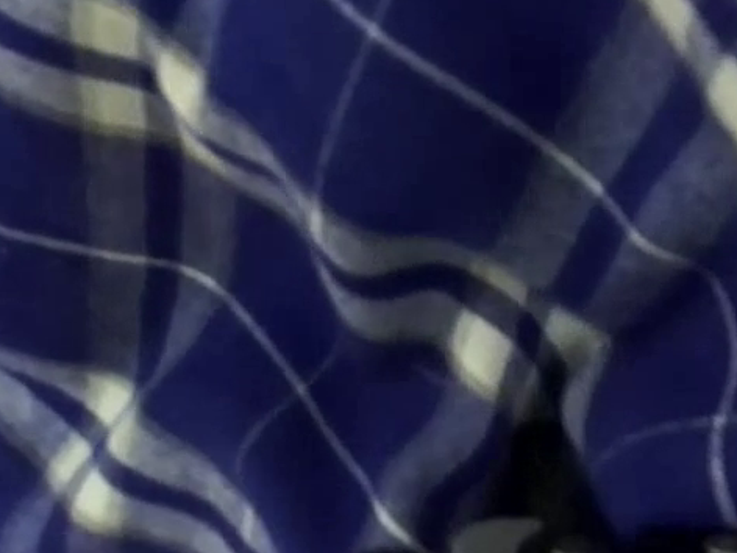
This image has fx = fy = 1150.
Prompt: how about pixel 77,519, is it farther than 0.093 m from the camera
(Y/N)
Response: Y

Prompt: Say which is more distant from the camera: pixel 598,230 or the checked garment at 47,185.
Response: the checked garment at 47,185

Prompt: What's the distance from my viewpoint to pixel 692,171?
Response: 0.129 m

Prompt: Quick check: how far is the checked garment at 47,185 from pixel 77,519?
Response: 0.054 m

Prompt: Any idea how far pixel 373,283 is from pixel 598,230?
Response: 0.033 m

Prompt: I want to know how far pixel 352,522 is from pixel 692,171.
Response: 0.069 m

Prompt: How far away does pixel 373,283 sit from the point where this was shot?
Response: 0.156 m

